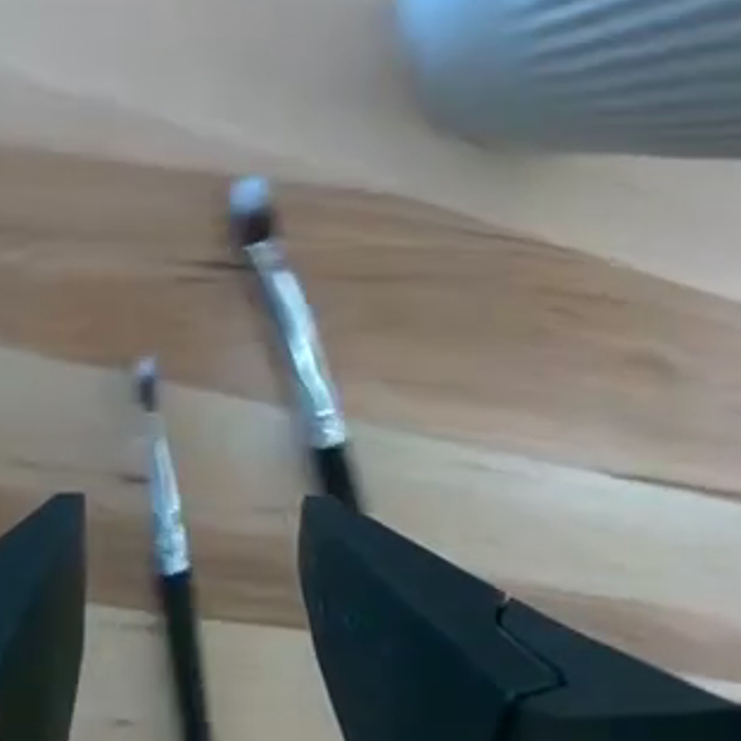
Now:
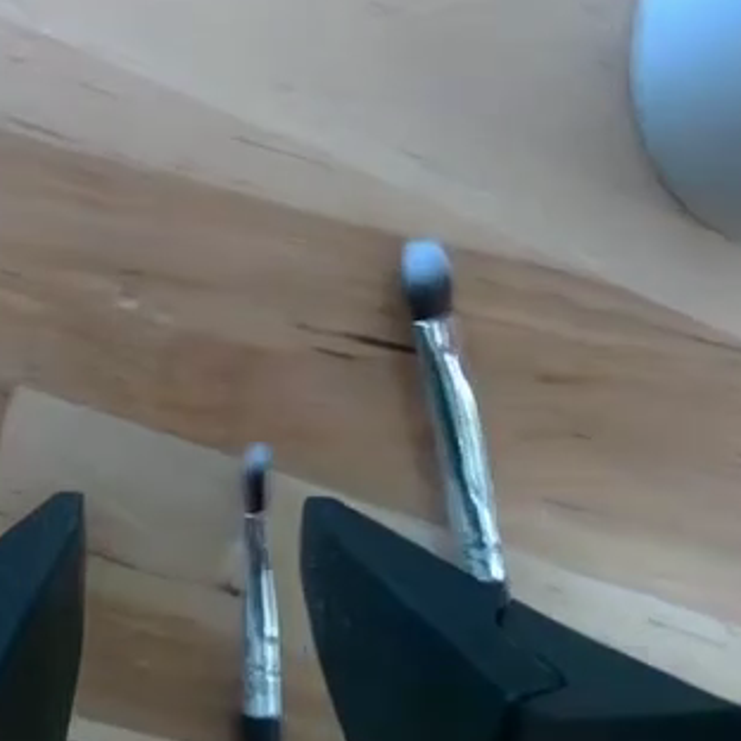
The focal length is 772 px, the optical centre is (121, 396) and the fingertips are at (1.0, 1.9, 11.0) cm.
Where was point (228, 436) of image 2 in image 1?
[110, 353]
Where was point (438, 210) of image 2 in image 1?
[253, 153]
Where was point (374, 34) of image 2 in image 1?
[172, 17]
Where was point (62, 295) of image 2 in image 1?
out of view
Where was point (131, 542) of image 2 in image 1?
[44, 447]
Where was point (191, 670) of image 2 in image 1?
[110, 546]
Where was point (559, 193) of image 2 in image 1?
[349, 129]
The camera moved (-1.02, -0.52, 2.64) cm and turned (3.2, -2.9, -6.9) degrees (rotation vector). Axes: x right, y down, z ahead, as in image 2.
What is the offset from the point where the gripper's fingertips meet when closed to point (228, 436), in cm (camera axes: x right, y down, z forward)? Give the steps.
In image 1: (110, 353)
Lens distortion: small
Corrected for the turn = (110, 353) rotated by (-3.2, 2.9, 6.9) degrees = (152, 397)
Disparity in x = 152 - 228 = -76 px
Pixels from centre = 152 - 121 = 31 px
Depth = (focal length * move right - pixels from centre * move ahead) / disparity = (772 * (-1.02) - 31 * 2.64) / (-76) = (-787.44 - 81.84) / (-76) = -869.28 / (-76) = 11.4 cm
Right of the camera = (x - centre x) * depth / focal length = (228 - 121) * 11.4 / 772 = 1.6 cm
Down from the camera = (y - centre y) * depth / focal length = (436 - 396) * 11.4 / 772 = 0.6 cm
Offset = (right, down, depth) - fingertips = (1.6, 0.6, 11.4) - (1.0, 1.9, 11.0) = (0.6, -1.3, 0.4) cm
Between the fingers? maybe
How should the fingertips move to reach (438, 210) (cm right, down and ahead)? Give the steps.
In image 1: (253, 153)
Lens distortion: small
Corrected for the turn = (253, 153) rotated by (-3.2, 2.9, 6.9) degrees = (317, 217)
Disparity in x = 317 - 438 = -121 px
Pixels from centre = 317 - 121 = 196 px
Depth = (focal length * move right - pixels from centre * move ahead) / disparity = (772 * (-1.02) - 196 * 2.64) / (-121) = (-787.44 - 517.44) / (-121) = -1304.88 / (-121) = 10.8 cm
Right of the camera = (x - centre x) * depth / focal length = (438 - 121) * 10.8 / 772 = 4.4 cm
Down from the camera = (y - centre y) * depth / focal length = (210 - 396) * 10.8 / 772 = -2.6 cm
Offset = (right, down, depth) - fingertips = (4.4, -2.6, 10.8) - (1.0, 1.9, 11.0) = (3.4, -4.5, -0.2) cm
Between the fingers? no
